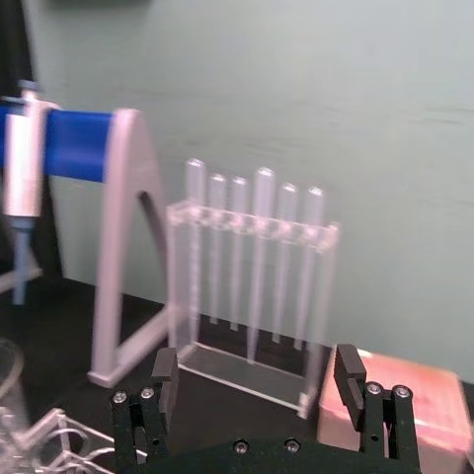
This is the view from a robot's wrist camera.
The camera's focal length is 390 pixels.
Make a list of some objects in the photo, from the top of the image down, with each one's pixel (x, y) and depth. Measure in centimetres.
- clear test tube: [196, 169]; 36.3 cm
- clear test tube: [265, 178]; 33.0 cm
- clear test tube: [217, 183]; 36.0 cm
- clear test tube: [239, 186]; 35.0 cm
- clear test tube: [314, 198]; 31.5 cm
- clear test tube: [286, 210]; 33.2 cm
- clear test tube rack: [271, 267]; 78.1 cm
- pink pipette tip box: [441, 415]; 30.6 cm

